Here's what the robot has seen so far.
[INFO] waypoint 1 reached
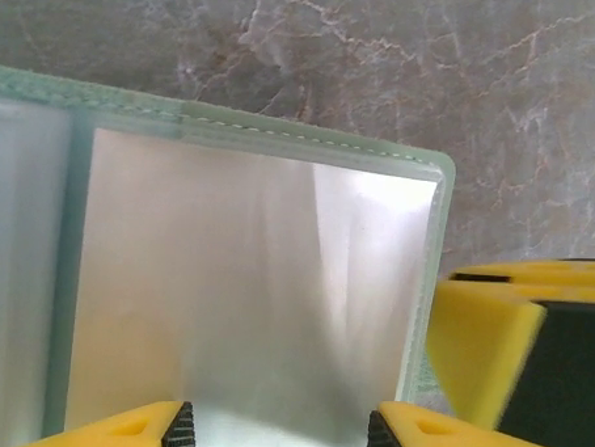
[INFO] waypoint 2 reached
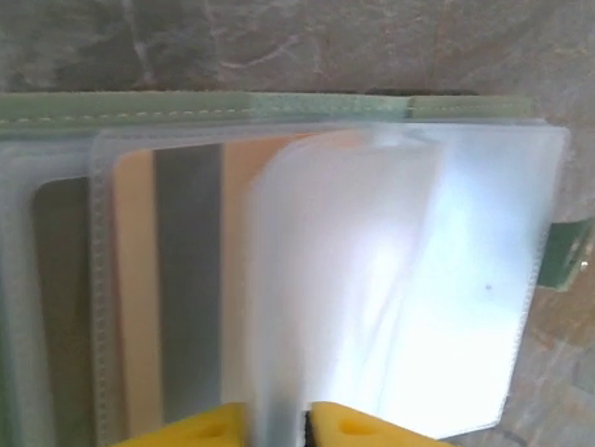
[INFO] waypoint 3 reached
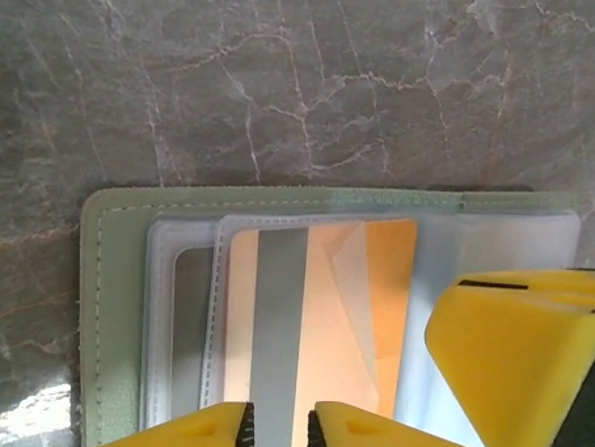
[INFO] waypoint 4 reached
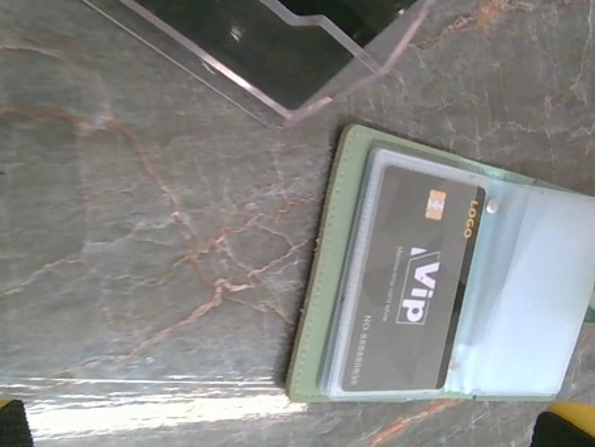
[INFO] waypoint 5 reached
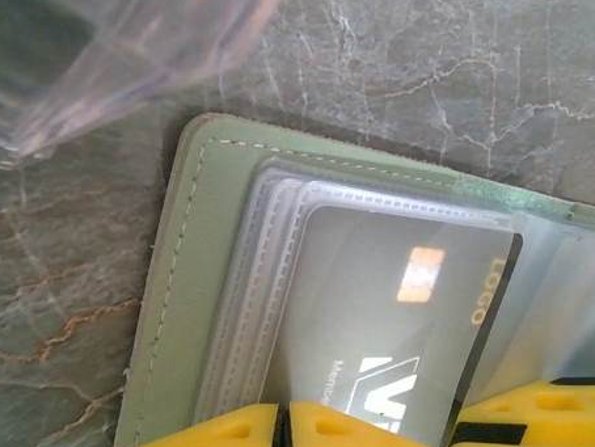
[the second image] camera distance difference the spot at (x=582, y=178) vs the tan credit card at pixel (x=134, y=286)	6.1 inches
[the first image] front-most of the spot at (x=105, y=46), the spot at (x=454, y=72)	The spot at (x=105, y=46)
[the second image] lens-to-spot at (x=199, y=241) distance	3.3 inches
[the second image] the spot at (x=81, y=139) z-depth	2.9 inches
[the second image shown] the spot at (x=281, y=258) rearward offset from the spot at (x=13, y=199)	1.0 inches
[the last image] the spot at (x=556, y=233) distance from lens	5.1 inches
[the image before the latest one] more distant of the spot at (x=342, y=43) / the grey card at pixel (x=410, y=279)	The grey card at pixel (x=410, y=279)
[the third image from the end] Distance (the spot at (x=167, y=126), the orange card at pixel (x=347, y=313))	2.4 inches
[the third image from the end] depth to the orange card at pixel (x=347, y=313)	5.0 inches
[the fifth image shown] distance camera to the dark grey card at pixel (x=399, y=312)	4.0 inches
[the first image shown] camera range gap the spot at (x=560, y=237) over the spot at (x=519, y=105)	1.9 inches
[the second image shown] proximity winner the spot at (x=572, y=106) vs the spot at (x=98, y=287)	The spot at (x=98, y=287)
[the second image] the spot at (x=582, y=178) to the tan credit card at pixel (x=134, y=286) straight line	8.6 inches
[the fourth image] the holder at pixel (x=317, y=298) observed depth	7.4 inches
